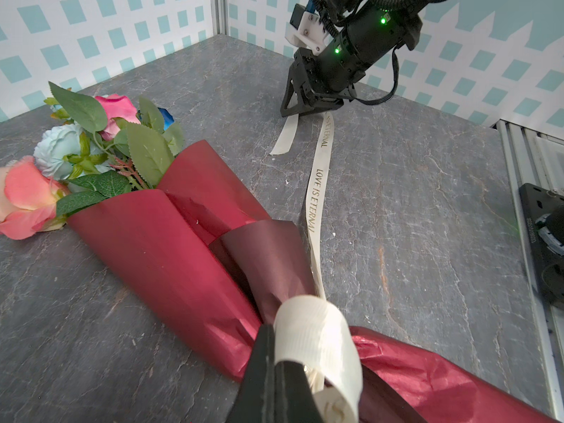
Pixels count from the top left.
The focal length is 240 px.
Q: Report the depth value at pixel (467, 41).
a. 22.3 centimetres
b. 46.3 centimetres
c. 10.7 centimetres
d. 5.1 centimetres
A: b
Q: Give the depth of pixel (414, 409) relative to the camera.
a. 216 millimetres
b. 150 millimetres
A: b
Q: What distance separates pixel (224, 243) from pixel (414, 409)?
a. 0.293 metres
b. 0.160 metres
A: b
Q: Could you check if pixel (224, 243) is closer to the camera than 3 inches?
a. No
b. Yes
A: a
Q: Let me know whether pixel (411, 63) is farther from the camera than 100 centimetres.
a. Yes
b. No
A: b
